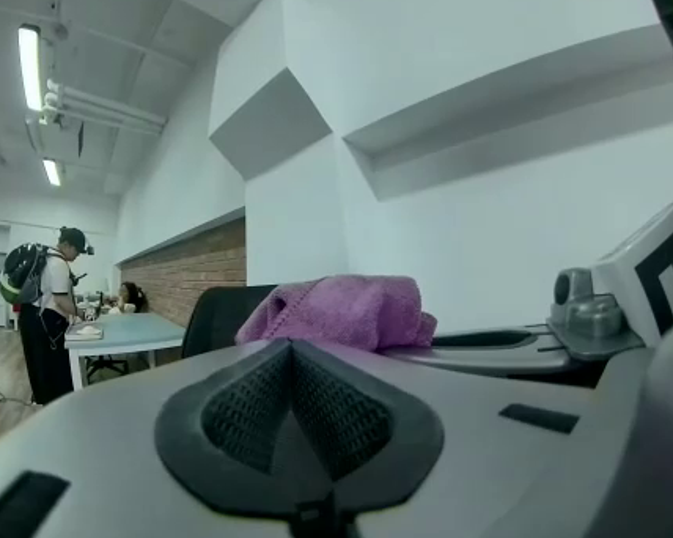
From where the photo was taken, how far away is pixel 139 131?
1.748 meters

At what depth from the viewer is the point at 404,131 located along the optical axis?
57.5 centimetres

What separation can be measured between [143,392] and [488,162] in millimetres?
729

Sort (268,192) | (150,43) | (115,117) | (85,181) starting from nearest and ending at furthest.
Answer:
(268,192) < (150,43) < (115,117) < (85,181)

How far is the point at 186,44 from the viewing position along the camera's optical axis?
1.196 metres

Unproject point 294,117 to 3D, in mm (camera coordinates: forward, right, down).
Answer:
(552, -101, -410)

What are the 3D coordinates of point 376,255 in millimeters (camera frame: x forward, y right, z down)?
(716, 119, -38)

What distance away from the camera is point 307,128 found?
0.574 metres

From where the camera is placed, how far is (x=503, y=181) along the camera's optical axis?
0.528 meters

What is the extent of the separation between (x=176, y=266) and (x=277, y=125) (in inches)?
65.87

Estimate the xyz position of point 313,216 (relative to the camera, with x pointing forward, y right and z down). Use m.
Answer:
(0.625, -0.059, -0.141)

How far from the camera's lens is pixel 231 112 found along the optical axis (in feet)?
1.934

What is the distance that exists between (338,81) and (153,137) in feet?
9.559

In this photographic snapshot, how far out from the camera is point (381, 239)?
72.5 cm

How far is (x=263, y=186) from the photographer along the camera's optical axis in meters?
0.749

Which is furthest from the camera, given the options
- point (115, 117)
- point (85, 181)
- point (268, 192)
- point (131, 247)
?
point (85, 181)

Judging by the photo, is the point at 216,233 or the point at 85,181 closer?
the point at 216,233

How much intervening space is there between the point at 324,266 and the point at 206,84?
174.3 centimetres

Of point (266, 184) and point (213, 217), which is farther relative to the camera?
point (213, 217)

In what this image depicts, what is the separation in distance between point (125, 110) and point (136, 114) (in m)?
0.123

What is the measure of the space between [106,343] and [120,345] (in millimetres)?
88

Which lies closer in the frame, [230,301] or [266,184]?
[230,301]

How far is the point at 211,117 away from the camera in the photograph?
67.9 centimetres
